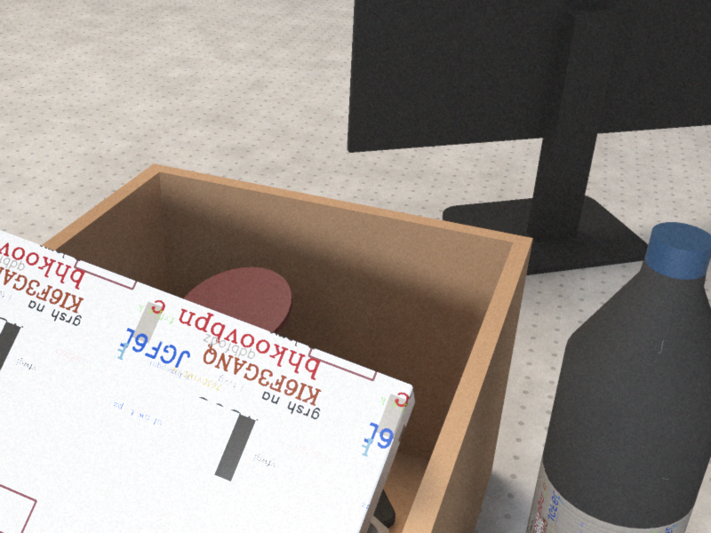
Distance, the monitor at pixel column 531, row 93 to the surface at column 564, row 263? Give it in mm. 198 mm
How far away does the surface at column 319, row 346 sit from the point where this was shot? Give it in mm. 708 mm
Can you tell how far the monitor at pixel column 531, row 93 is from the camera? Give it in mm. 976 mm
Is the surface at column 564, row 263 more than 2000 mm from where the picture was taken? no
